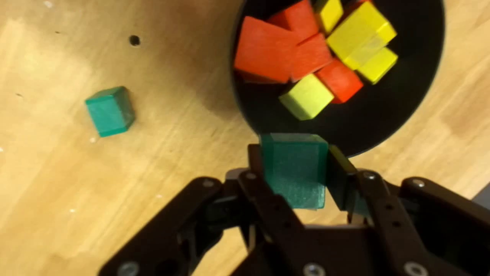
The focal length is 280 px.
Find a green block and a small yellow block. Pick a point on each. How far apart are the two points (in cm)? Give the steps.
Green block: pixel (111, 111), depth ≈ 23.3 cm
Small yellow block: pixel (307, 99), depth ≈ 25.3 cm
Offset in the image plane ≈ 16.7 cm
Depth offset = 25.3 − 23.3 = 2.0 cm
Distance = √(offset in the image plane² + depth offset²) = √(16.7² + 2.0²) = 16.8 cm
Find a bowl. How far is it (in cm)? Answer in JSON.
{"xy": [354, 124], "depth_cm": 27.2}
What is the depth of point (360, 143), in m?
0.253
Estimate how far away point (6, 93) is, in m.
0.247
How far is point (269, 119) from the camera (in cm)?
26.0
